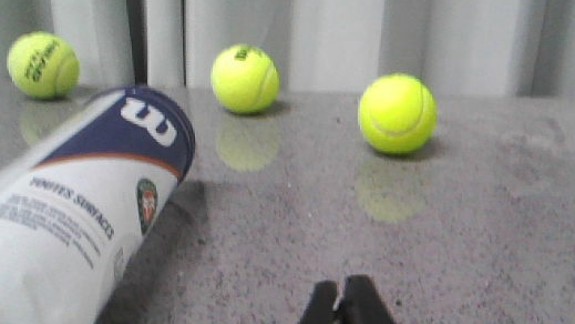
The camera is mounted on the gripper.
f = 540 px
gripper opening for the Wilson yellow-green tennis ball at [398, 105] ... 6.5 cm.
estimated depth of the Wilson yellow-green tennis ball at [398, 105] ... 44.0 cm.
